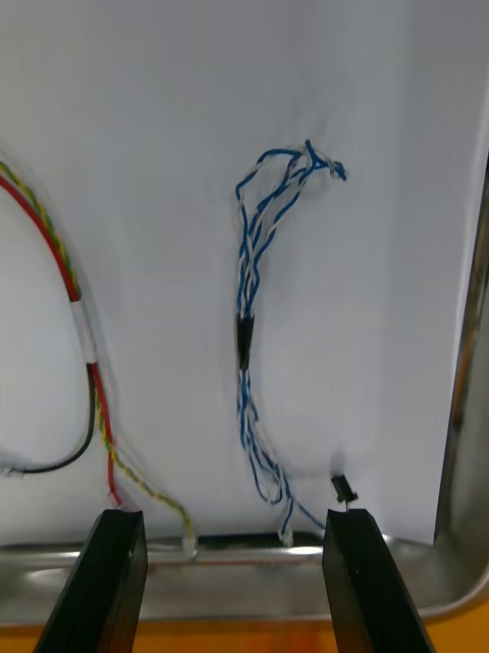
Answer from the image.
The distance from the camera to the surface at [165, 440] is 16.1 centimetres.
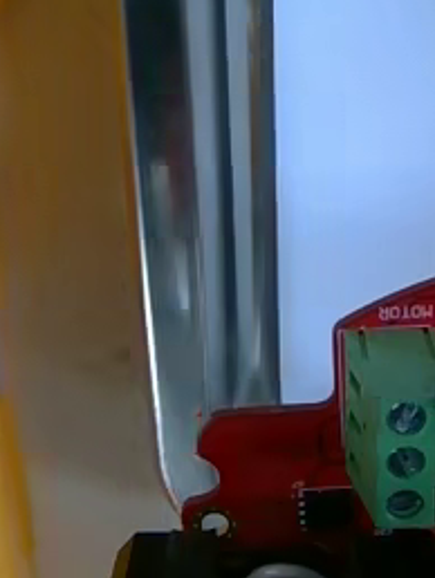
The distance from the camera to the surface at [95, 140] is 18.0 centimetres.
